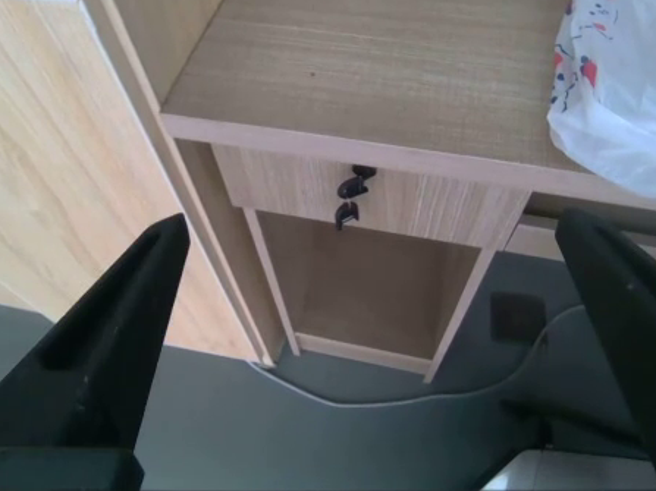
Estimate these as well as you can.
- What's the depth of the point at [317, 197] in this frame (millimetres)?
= 484
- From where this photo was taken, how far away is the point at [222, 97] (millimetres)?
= 412
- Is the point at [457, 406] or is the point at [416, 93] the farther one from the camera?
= point at [457, 406]
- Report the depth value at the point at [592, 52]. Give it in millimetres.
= 343
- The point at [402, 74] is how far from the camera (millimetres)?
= 421
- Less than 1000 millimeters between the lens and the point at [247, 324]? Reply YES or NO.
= YES
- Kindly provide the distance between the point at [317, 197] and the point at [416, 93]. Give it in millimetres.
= 139
